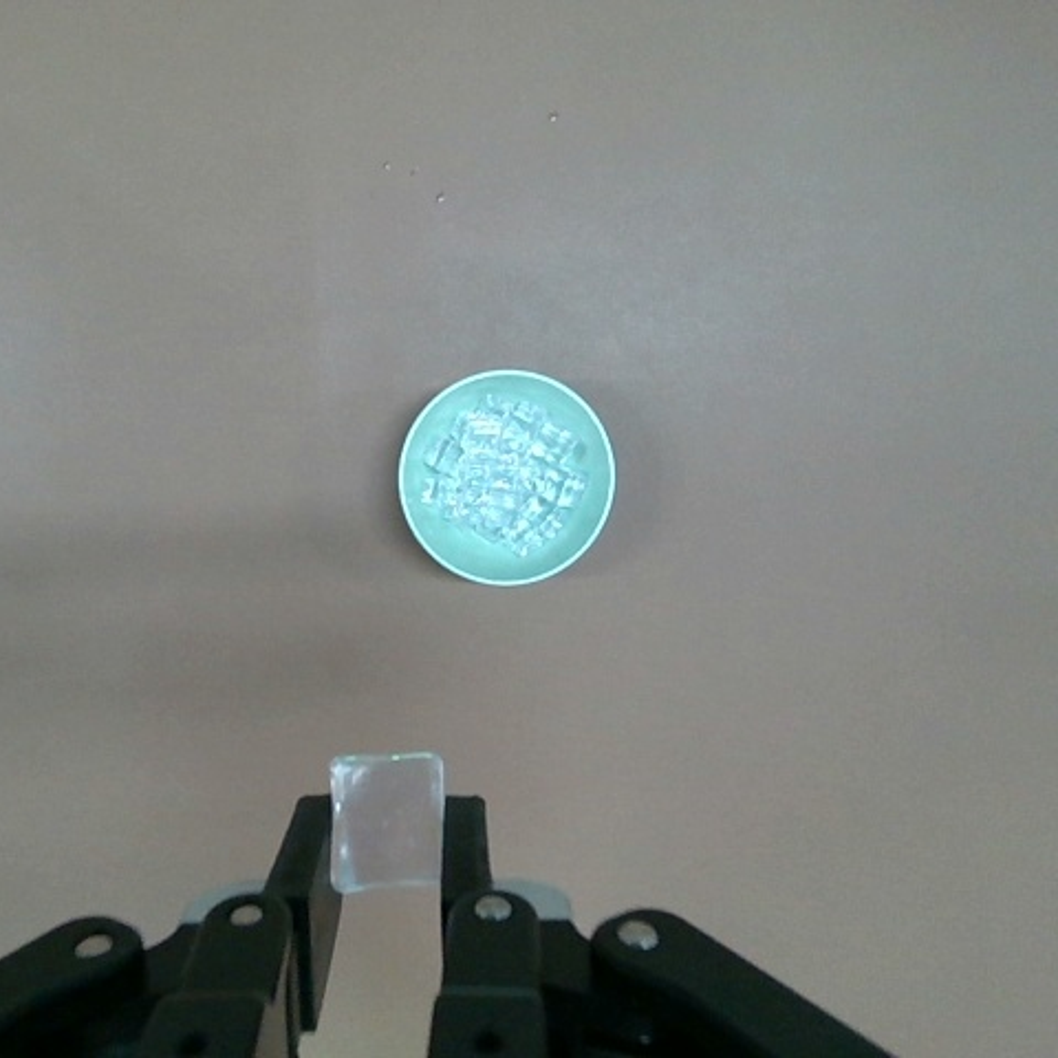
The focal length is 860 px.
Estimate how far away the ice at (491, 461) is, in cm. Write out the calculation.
Physical size: about 9.4 cm
Opposite edges: (452, 428), (562, 520)
Apparent size = sqrt((562 - 452)^2 + (520 - 428)^2) = 143 px
Distance = focal length * physical size / apparent size = 860 * 9.4 / 143 = 56.5 cm
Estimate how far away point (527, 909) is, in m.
0.118
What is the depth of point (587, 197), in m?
0.559
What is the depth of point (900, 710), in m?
0.610
